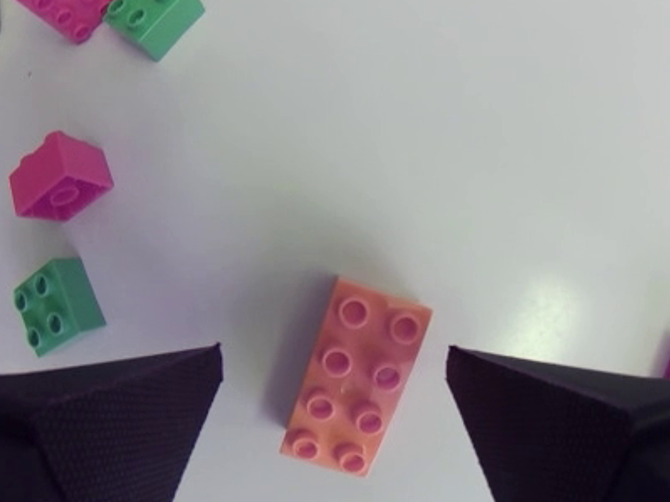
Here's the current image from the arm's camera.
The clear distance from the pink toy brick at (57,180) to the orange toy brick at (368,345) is 9 cm.
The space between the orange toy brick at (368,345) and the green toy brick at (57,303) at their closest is 8 cm.
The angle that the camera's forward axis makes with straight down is 2°.
